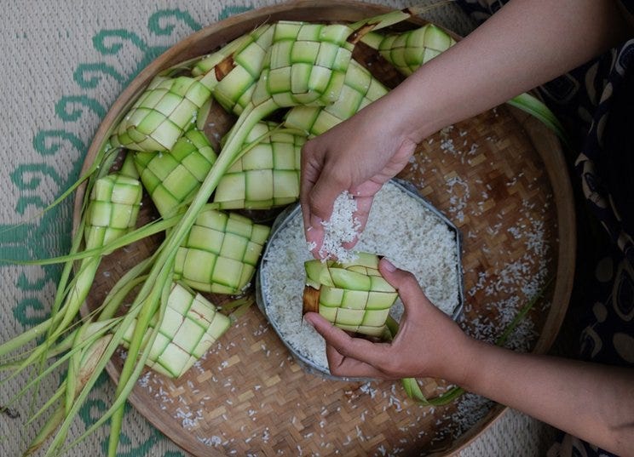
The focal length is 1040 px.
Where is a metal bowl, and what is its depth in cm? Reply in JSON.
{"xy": [266, 279], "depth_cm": 97.4}
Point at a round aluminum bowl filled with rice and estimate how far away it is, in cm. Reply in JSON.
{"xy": [382, 237], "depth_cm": 98.1}
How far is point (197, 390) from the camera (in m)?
0.999
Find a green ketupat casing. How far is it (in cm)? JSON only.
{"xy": [183, 332], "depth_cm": 96.0}
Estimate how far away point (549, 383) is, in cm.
91.2
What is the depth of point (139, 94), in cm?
98.3
